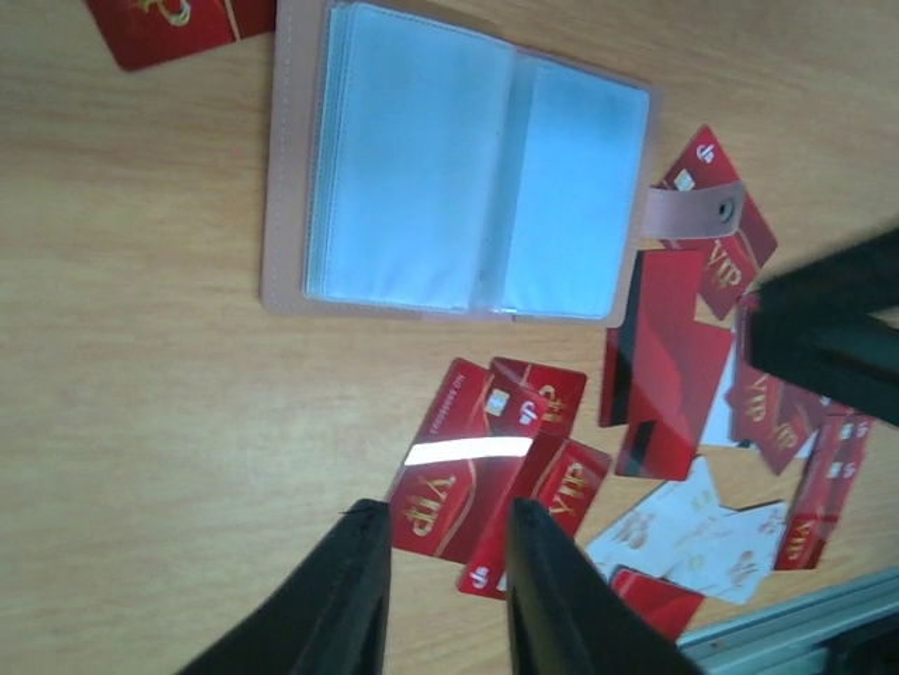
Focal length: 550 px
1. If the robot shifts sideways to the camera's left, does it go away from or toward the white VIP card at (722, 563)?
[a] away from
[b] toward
[a]
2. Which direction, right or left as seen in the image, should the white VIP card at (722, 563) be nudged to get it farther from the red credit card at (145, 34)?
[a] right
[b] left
[a]
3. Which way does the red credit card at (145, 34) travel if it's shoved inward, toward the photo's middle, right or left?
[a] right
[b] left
[a]
